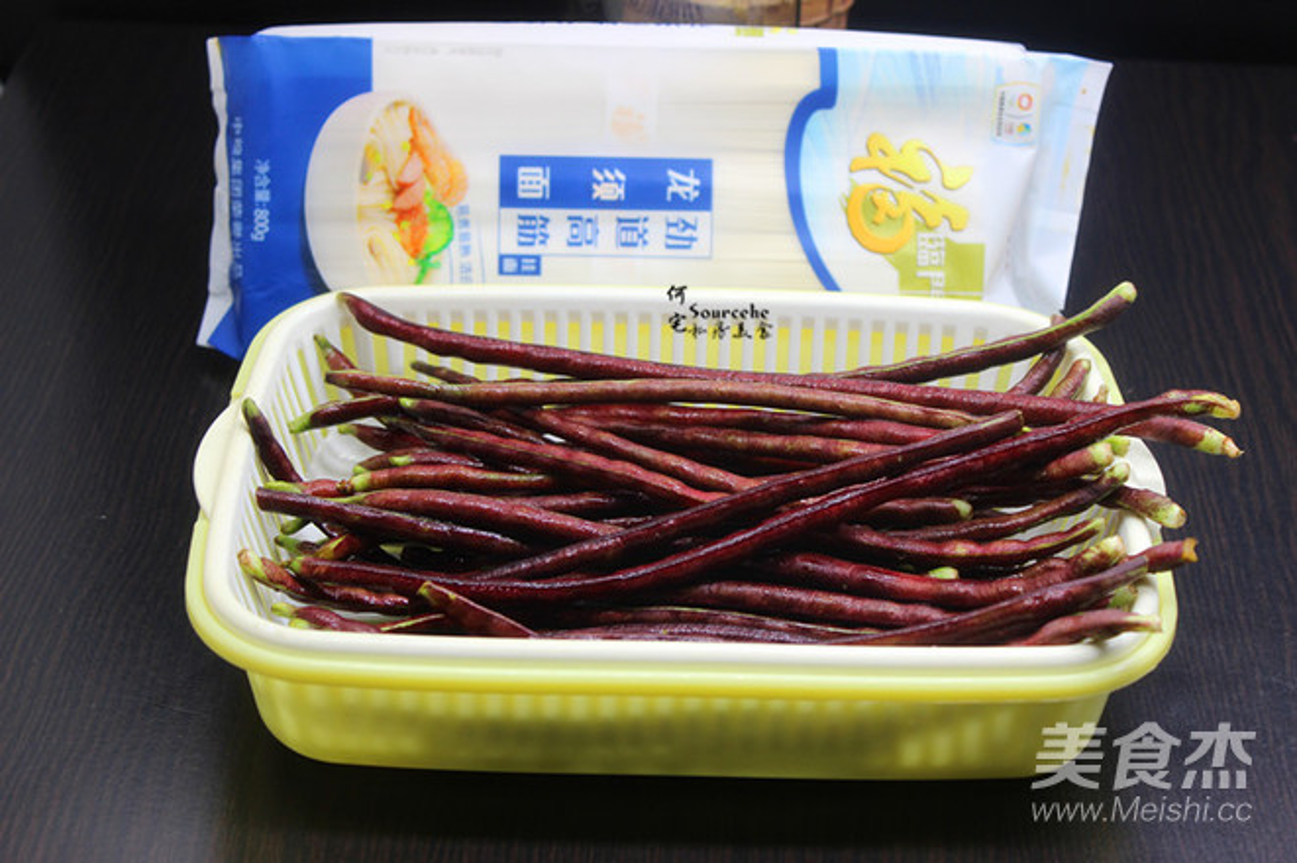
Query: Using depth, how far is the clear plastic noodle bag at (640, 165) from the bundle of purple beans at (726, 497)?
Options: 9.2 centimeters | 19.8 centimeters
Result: 19.8 centimeters
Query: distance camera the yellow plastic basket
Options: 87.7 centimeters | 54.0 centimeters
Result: 54.0 centimeters
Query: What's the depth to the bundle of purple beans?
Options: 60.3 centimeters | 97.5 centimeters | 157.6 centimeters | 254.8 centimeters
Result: 60.3 centimeters
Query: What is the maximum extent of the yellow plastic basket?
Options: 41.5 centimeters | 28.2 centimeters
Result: 28.2 centimeters
